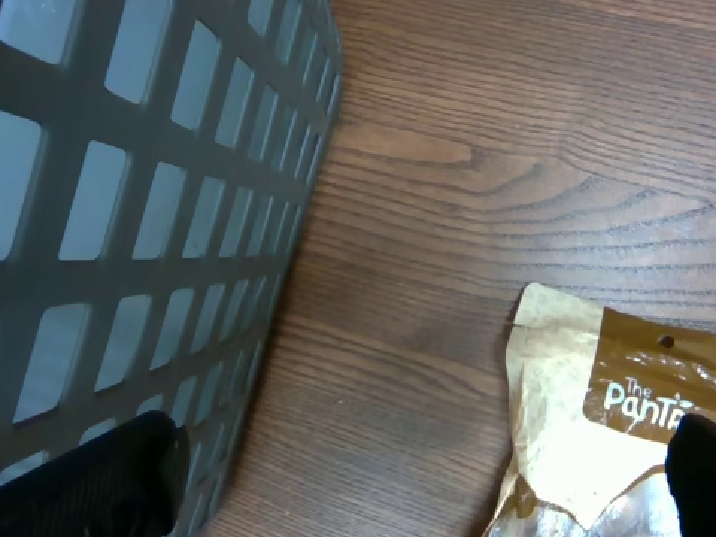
To bring the jaws onto the grey plastic basket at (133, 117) vertically in the wrist view, the gripper should travel 5.3 centimetres up.
From the hand's current position, the grey plastic basket is to the left.
Projected onto the approach axis, the distance from the fingertips to the grey plastic basket comes to 6.1 centimetres.
In the pointing direction, the distance still to close between the jaws and the packet at (610, 373) is 12.3 centimetres.
The side of the gripper that the packet at (610, 373) is on is the right.
